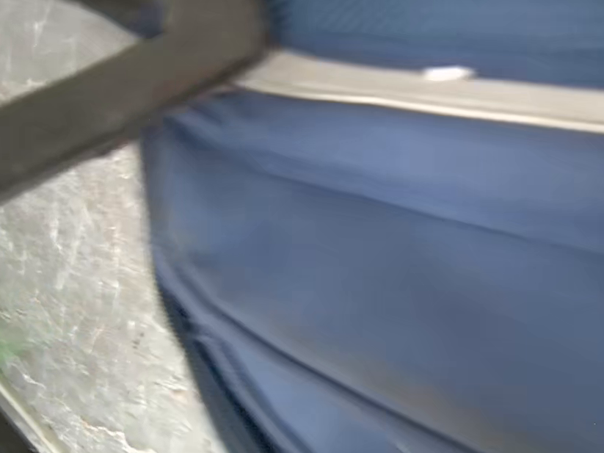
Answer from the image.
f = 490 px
If I'm looking through this camera, how far away is the point at (x=73, y=261)? (Unit: centimeters) Number only. -> 26.0
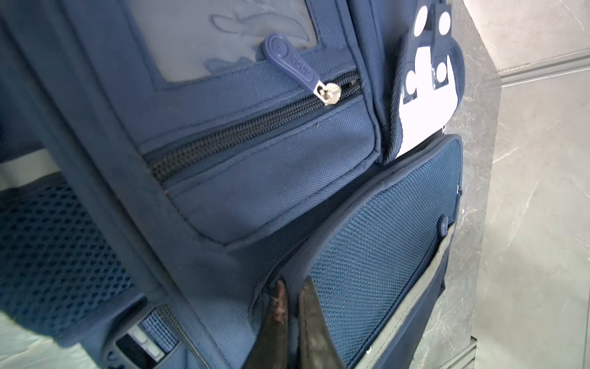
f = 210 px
If I'm looking through this camera, how far away is the point at (x=422, y=230)? (Unit: centimeters) Number only. -> 17.6
